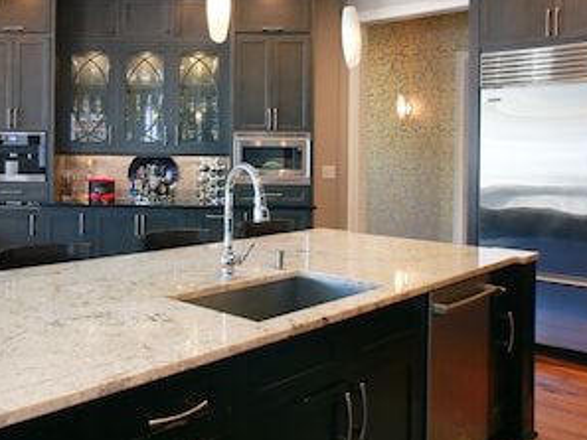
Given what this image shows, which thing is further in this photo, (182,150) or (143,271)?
(182,150)

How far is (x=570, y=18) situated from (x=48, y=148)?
156 inches

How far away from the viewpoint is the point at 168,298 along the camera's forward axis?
176 centimetres

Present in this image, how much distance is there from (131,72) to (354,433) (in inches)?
152

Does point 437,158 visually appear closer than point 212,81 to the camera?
No

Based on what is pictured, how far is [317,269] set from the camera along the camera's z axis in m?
2.34

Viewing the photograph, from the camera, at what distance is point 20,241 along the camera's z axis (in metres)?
4.64

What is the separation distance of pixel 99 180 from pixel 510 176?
3.21 metres

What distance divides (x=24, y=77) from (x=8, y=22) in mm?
513

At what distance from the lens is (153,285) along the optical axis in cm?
190

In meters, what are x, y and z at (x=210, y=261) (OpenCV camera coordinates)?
(-0.35, 0.16, 2.34)

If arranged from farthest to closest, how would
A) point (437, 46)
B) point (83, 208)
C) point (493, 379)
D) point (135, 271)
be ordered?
point (437, 46), point (83, 208), point (493, 379), point (135, 271)

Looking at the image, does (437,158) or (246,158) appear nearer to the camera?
(246,158)

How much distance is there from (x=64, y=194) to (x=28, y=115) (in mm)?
853

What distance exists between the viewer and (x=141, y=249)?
2692 mm

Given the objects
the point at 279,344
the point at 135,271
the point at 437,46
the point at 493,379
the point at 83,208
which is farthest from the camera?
the point at 437,46

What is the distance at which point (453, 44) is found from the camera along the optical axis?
254 inches

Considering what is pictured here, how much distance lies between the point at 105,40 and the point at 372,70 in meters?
3.09

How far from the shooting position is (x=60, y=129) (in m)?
4.78

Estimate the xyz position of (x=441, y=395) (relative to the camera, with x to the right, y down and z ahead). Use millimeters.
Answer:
(515, 637, 2403)

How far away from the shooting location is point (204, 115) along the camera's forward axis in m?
4.99

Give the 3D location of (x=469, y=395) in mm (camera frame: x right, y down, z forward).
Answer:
(665, 686, 2619)

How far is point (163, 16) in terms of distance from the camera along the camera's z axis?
4.82 metres
